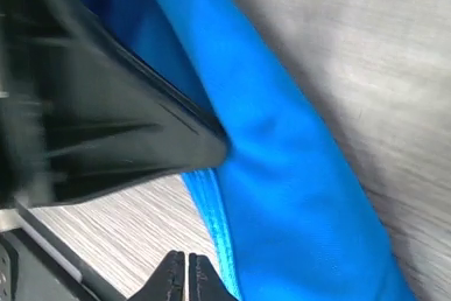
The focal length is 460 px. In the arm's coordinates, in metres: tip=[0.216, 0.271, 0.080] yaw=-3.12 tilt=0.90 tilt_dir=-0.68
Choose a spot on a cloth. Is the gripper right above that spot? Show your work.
Cloth: pixel (298, 233)
Going straight down, the gripper lands at: (279, 221)
Offset right in the picture ≈ 0.009 m
Offset up in the picture ≈ -0.002 m
Picture right, in the arm's axes = (cos(yaw), sin(yaw)) = (cos(-3.12), sin(-3.12)) = (-1.000, -0.022)
Picture up, in the arm's axes = (-sin(yaw), cos(yaw)) = (0.022, -1.000)
Move = offset right × picture right + offset up × picture up = 0.009 × (-1.000, -0.022) + (-0.002) × (0.022, -1.000) = (-0.009, 0.002) m
Goal = tip + move = (0.216, 0.271) + (-0.009, 0.002) = (0.207, 0.273) m
Length of the move = √((-0.009)² + 0.002²) = 0.009 m
Lined up (within 0.02 m)? 0.009 < 0.02, so yes
